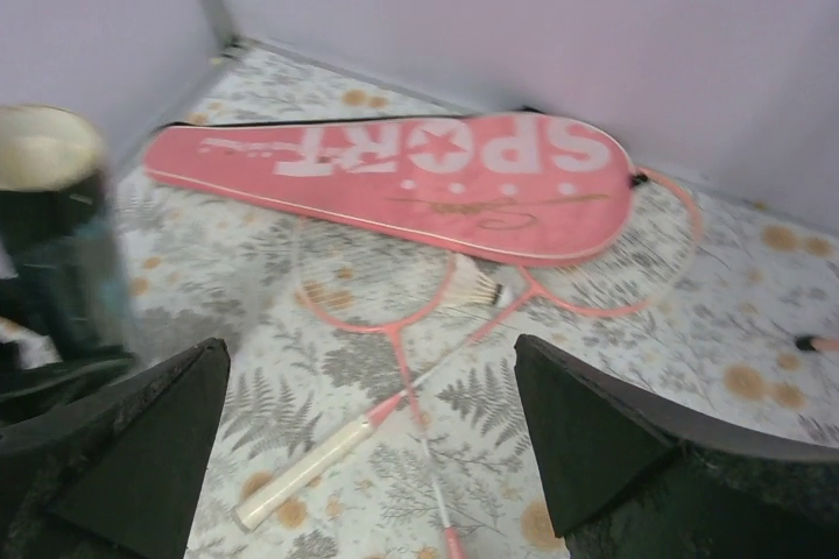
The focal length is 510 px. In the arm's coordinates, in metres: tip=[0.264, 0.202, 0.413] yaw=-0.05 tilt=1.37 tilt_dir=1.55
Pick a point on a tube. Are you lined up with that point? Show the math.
Tube: at (61, 250)
Spot straight below the gripper: (423, 496)
Offset right in the picture ≈ -0.181 m
Offset up in the picture ≈ 0.092 m
Picture right, in the arm's axes = (cos(yaw), sin(yaw)) = (cos(-0.05), sin(-0.05)) = (0.999, -0.050)
Picture up, in the arm's axes = (-sin(yaw), cos(yaw)) = (0.050, 0.999)
Move = offset right · picture right + offset up · picture up = -0.181 · (0.999, -0.050) + 0.092 · (0.050, 0.999) = (-0.176, 0.101) m
New position = tip + move = (0.264, 0.202) + (-0.176, 0.101) = (0.088, 0.303) m
Length of the move = √((-0.176)² + 0.101²) = 0.203 m
Lined up (within 0.02 m)? 0.203 ≥ 0.02, so no
